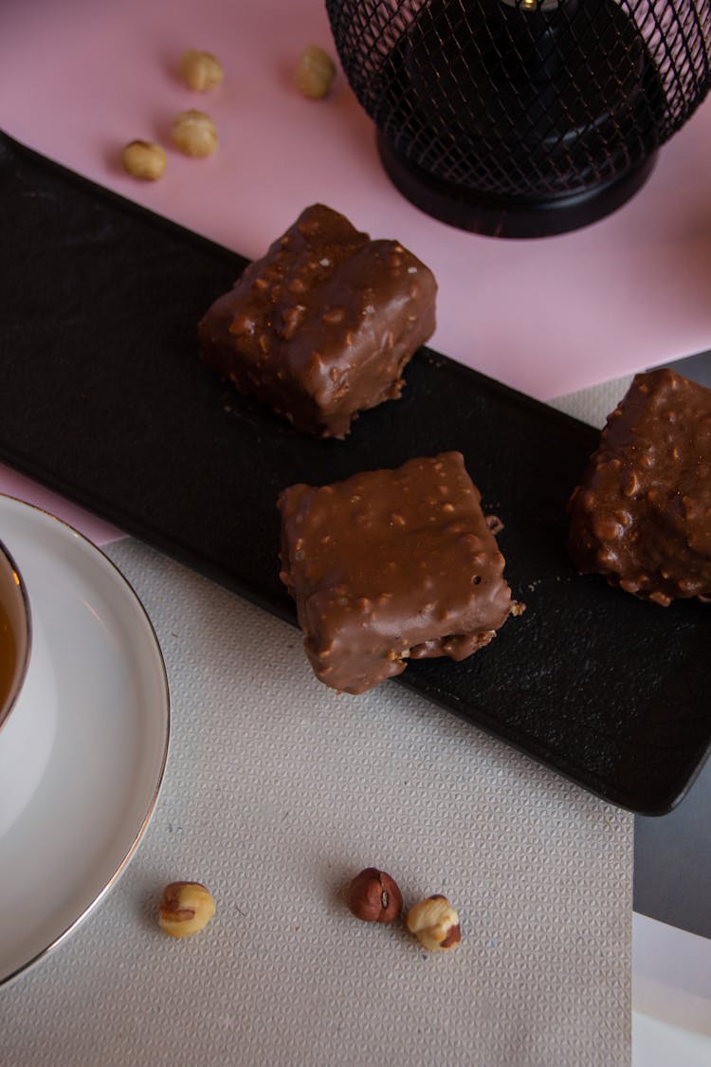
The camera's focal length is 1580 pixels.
Need depth of the black candle holder base at (507, 205) from the camera.
A. 67.8 centimetres
B. 32.0 centimetres
C. 98.7 centimetres
D. 46.6 centimetres

D

